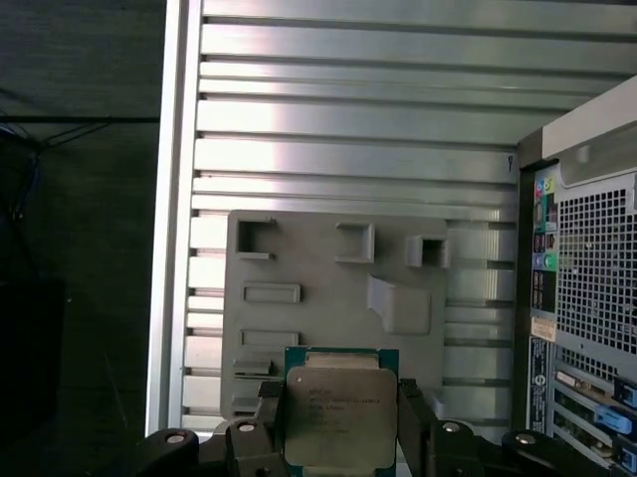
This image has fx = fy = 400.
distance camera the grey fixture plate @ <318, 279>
Approx. 39.0 centimetres
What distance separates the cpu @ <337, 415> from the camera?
Approx. 15.0 centimetres
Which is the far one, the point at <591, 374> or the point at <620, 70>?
The point at <620, 70>
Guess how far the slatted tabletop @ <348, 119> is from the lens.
Approx. 40.2 centimetres
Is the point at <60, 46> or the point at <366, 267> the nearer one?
The point at <366, 267>
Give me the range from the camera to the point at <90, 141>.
Approx. 126.1 centimetres
